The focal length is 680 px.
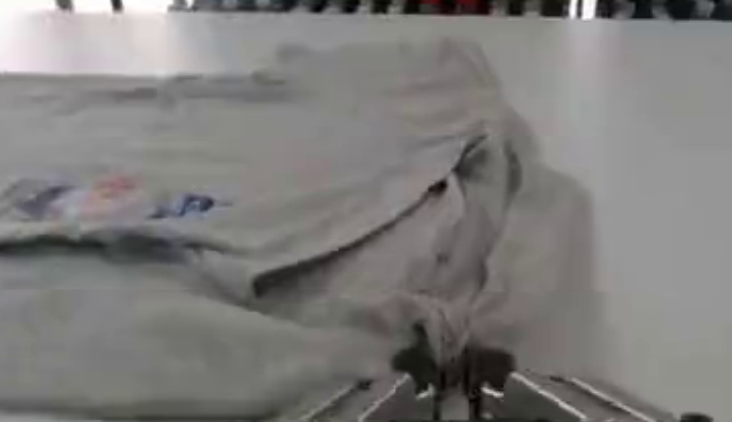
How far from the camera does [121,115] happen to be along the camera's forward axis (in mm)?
520

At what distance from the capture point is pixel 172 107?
20.68 inches

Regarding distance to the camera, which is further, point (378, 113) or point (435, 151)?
point (378, 113)

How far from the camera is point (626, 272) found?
318 millimetres

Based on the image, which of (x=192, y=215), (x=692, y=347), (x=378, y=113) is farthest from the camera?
(x=378, y=113)

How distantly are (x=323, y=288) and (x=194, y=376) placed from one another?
0.232 ft

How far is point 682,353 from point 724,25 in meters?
0.465

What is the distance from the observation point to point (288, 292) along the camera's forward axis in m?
0.316

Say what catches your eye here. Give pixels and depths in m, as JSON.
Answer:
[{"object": "fabric", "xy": [449, 274], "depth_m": 0.310}]

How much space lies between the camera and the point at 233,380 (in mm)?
266

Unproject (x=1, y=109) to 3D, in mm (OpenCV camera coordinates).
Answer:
(-279, -78, 549)

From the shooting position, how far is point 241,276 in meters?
0.318

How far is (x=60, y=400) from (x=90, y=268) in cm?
8.8

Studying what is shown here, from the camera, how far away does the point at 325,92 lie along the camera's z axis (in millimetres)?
526

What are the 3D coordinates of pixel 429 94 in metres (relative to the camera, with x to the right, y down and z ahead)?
(0.049, -0.087, 0.509)

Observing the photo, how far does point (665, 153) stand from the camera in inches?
16.28

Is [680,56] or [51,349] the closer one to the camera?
[51,349]

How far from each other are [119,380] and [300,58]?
374mm
